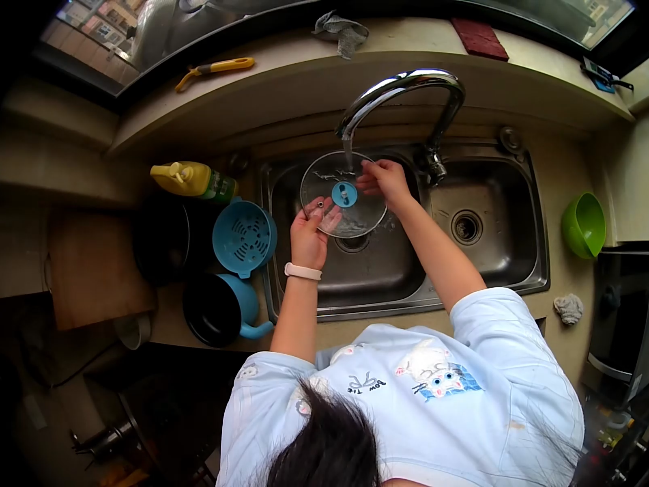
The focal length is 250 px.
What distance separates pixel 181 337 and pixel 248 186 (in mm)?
518

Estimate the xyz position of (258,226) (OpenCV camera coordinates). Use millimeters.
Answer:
(-171, -44, 623)

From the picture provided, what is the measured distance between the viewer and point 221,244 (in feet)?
2.073

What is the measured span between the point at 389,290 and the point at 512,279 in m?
0.381

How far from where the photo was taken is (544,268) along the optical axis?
48.3cm

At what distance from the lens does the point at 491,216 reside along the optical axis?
0.663 m

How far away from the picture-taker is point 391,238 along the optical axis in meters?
0.747

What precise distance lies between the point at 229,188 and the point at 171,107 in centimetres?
25.6

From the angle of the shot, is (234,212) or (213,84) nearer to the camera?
(213,84)

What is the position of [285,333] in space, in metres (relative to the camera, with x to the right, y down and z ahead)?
(-0.065, 0.143, 0.376)

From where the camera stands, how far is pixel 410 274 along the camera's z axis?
0.692m

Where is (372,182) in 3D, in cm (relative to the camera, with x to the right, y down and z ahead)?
(9.0, -11.9, 46.2)

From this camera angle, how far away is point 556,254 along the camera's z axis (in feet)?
1.522

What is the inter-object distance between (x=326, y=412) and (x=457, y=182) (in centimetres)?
77.1

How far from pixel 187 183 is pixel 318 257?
1.028 feet

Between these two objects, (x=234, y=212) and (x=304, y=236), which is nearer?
(x=304, y=236)

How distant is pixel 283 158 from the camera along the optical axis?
634 millimetres

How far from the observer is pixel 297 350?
36.8 cm

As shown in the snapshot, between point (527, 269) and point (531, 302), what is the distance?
0.317ft

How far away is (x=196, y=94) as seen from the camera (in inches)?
13.93
